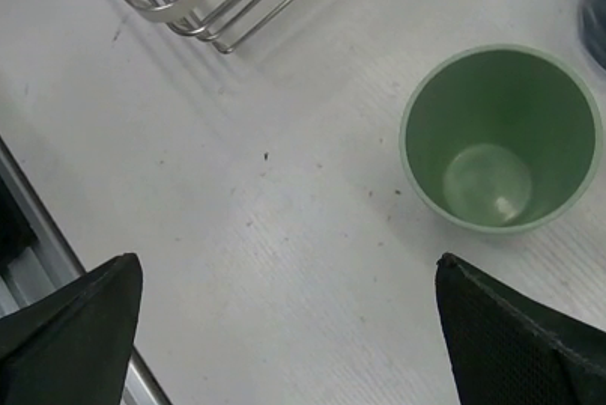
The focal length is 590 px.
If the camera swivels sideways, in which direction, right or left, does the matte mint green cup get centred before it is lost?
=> Right.
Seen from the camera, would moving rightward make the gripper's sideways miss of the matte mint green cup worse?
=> No.
